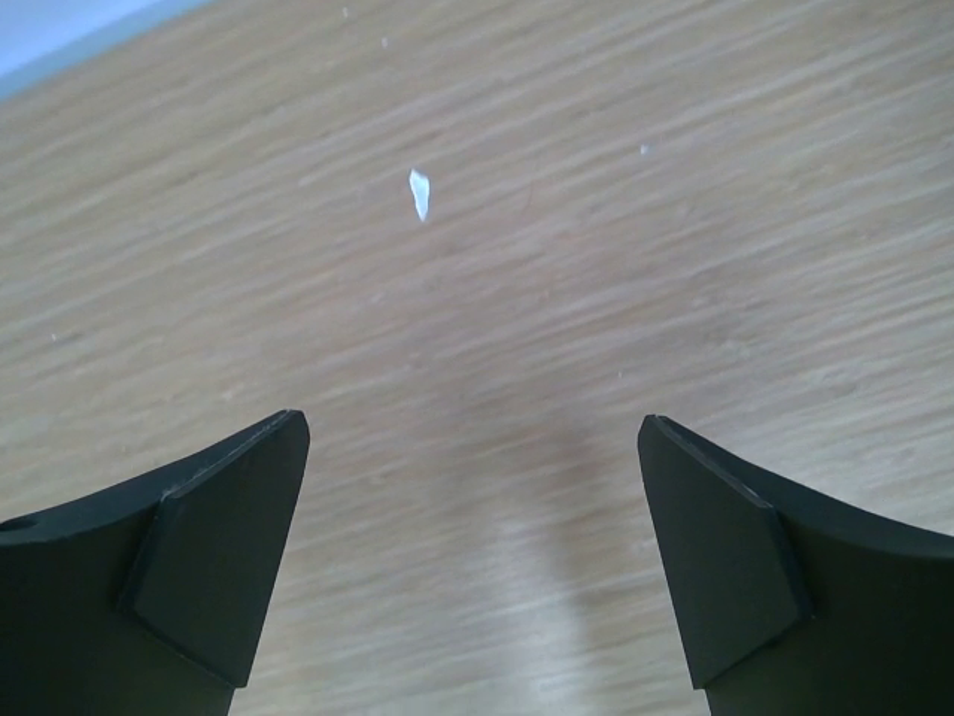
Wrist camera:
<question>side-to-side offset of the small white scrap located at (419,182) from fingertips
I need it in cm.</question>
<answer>3 left</answer>
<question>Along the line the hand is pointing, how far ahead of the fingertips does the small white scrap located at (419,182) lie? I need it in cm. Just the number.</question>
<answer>19</answer>
